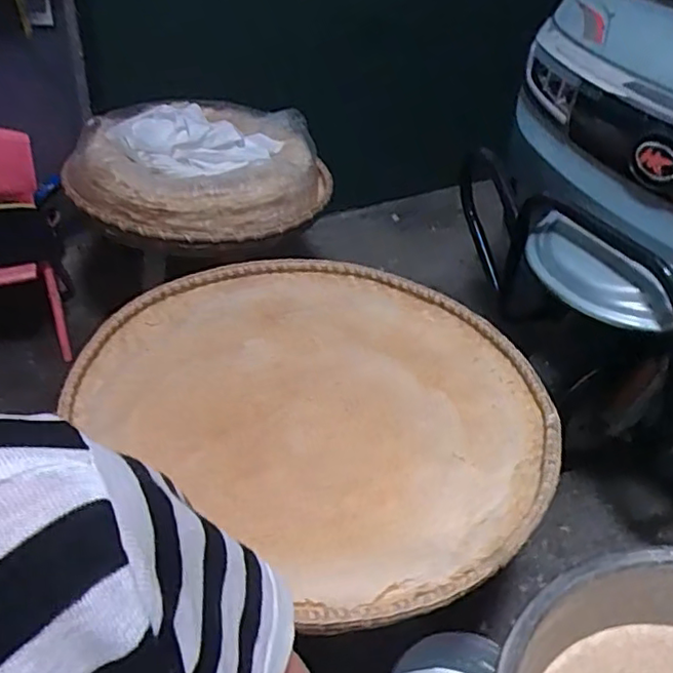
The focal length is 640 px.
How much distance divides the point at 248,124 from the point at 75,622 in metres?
1.900

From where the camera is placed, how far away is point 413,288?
1.361 m

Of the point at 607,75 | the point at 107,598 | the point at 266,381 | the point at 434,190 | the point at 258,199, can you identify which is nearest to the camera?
the point at 107,598

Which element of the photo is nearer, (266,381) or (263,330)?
(266,381)

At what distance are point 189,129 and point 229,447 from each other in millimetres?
912

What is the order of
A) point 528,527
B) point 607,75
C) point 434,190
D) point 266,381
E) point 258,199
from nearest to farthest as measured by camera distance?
point 528,527
point 266,381
point 607,75
point 258,199
point 434,190

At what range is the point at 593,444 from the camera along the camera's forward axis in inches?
58.01

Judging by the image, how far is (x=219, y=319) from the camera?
1.302 m

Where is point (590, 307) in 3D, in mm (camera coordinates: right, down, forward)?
(452, -52, 1131)

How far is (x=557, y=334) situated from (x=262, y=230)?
72.9 centimetres

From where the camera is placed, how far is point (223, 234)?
1.487 metres

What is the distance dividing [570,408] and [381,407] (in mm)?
565

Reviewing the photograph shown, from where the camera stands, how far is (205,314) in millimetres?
1318

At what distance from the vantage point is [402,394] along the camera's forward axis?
1.137 meters

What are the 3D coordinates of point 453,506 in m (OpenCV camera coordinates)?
(0.177, 0.256, 0.957)

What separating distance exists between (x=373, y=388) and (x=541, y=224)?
501 mm

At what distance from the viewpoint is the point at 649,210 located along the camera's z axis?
113.1 cm

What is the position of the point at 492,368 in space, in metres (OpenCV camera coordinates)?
(0.293, 0.061, 1.191)

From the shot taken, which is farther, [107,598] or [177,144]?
[177,144]

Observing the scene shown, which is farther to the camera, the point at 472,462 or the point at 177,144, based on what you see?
the point at 177,144

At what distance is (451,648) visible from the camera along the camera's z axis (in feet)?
3.336

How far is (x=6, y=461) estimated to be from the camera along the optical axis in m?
0.210

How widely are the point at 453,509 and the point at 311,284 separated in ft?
2.066
